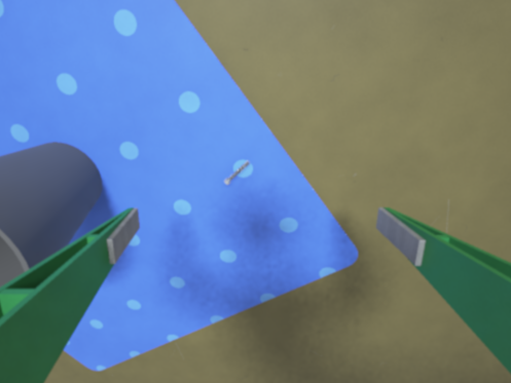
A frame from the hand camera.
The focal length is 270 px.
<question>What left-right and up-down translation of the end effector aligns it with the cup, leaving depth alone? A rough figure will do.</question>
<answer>left 11cm and up 1cm</answer>
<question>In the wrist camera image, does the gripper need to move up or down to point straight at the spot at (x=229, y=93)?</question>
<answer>up</answer>
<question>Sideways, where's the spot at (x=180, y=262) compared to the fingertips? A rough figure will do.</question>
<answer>left 5cm</answer>
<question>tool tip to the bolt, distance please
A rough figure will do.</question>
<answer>6cm</answer>
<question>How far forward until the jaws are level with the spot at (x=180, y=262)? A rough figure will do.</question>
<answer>8cm</answer>
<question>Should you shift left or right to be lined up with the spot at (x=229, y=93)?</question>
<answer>left</answer>
